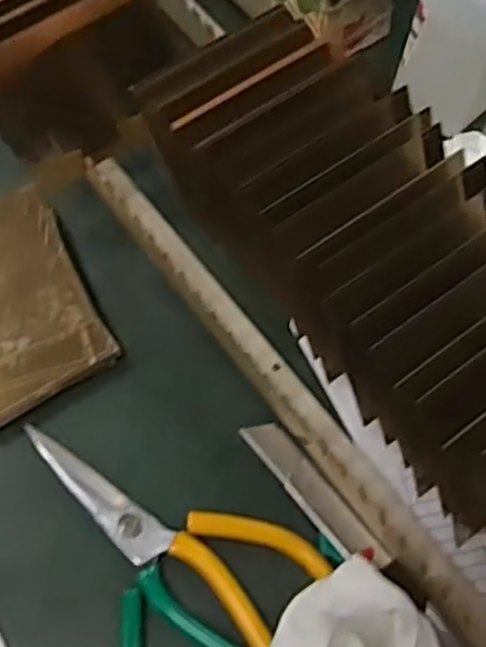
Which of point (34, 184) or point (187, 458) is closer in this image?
point (187, 458)

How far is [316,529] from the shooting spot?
1.203 feet

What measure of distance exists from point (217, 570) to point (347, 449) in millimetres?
87

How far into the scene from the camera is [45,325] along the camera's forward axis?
0.405 metres

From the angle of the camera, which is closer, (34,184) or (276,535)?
(276,535)

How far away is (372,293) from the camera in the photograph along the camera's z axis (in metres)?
0.340

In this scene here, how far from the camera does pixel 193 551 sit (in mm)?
365

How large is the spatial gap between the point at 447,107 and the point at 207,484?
0.262 metres

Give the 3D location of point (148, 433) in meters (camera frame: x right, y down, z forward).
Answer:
(-0.050, 0.059, 0.398)

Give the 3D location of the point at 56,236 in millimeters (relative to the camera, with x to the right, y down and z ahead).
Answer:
(-105, -49, 431)

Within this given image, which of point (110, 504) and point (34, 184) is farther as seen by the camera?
point (34, 184)

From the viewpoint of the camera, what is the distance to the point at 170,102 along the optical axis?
36.6cm

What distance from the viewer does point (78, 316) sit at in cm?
40.9

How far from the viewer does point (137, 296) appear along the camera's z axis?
435mm

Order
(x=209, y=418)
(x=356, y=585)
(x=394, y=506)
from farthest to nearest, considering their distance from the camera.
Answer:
(x=209, y=418) → (x=394, y=506) → (x=356, y=585)

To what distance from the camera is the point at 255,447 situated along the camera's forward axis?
1.243ft

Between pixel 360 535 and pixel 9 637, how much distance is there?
0.572ft

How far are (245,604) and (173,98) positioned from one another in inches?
9.57

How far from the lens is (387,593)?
318 mm

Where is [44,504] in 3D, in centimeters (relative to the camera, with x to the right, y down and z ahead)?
(-9.9, 9.1, 37.8)

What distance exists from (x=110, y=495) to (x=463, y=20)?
1.033 ft

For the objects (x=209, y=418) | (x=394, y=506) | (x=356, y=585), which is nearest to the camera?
(x=356, y=585)

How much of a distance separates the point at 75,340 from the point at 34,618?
140mm
